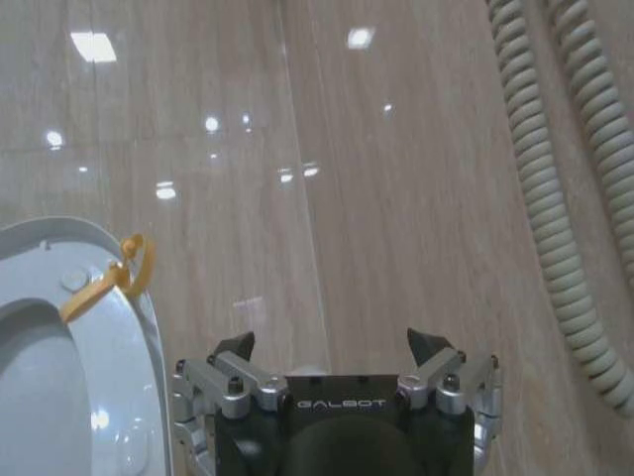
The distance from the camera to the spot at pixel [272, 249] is 79.3 cm.
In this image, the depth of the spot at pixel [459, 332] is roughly 32.8 cm.
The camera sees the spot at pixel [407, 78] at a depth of 36.8 cm.
